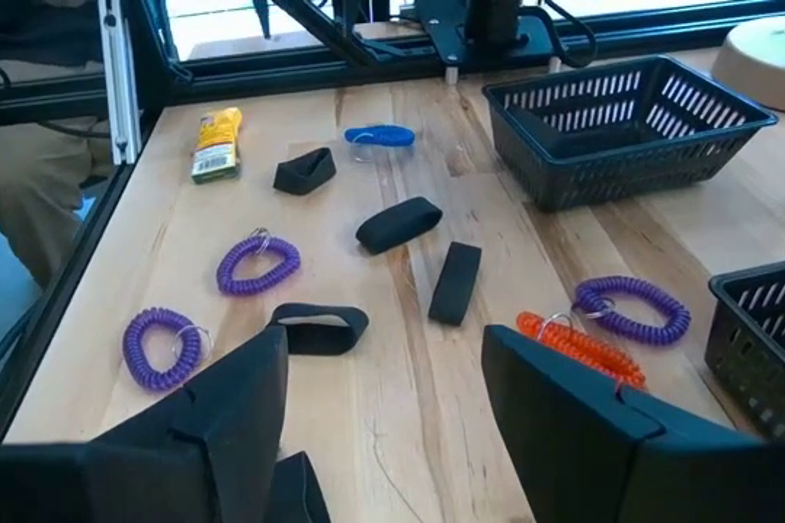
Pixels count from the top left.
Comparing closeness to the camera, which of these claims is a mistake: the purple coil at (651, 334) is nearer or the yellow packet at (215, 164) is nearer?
the yellow packet is nearer
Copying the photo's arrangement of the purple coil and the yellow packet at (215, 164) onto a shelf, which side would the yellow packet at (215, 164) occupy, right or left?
left
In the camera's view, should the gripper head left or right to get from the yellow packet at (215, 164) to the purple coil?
right
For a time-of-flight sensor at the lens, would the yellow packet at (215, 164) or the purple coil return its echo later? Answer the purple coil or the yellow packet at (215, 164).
the yellow packet
